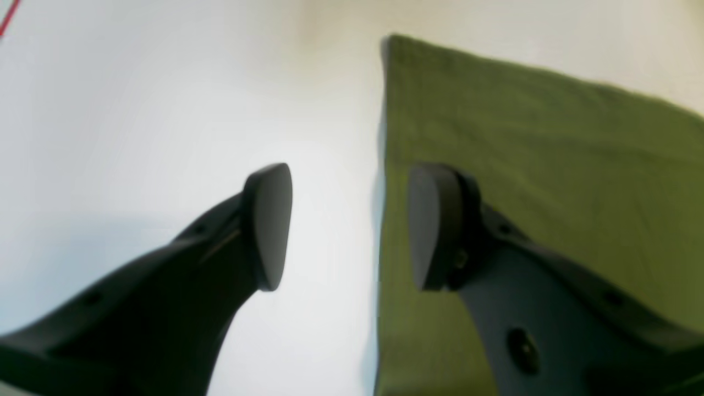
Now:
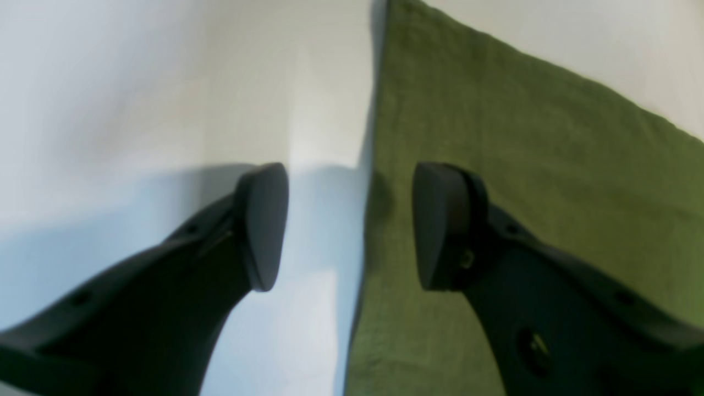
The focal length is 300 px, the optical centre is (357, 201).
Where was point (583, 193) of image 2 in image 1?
[542, 143]
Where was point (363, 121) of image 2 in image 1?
[378, 105]
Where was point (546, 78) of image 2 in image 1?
[503, 71]
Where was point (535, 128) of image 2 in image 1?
[497, 103]
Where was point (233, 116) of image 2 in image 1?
[306, 108]
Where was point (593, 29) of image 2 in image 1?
[537, 37]
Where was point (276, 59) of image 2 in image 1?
[328, 77]
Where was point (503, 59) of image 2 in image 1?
[468, 63]
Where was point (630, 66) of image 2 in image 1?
[573, 57]
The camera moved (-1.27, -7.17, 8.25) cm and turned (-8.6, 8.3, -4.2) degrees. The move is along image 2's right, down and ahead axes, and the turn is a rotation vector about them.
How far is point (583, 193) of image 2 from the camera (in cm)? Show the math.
Match in image 1: (542, 143)
Lens distortion: small
With the camera's turn undone = (542, 143) rotated by (8.6, -8.3, 4.2) degrees = (497, 113)
Parallax in x = 497 - 583 = -86 px
Pixels from centre = 497 - 357 = 140 px
Depth = (focal length * move right - pixels from centre * move ahead) / parallax = (300 * (-1.27) - 140 * 8.25) / (-86) = (-381 - 1155) / (-86) = -1536 / (-86) = 17.9 cm
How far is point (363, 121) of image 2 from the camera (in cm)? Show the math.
Match in image 1: (378, 105)
Lens distortion: small
With the camera's turn undone = (378, 105) rotated by (8.6, -8.3, 4.2) degrees = (344, 53)
Parallax in y = 53 - 121 = -68 px
Pixels from centre = 53 - 201 = -148 px
Depth = (focal length * move down - pixels from centre * move ahead) / parallax = (300 * (-7.17) - (-148) * 8.25) / (-68) = (-2151 - (-1221)) / (-68) = -930 / (-68) = 13.7 cm
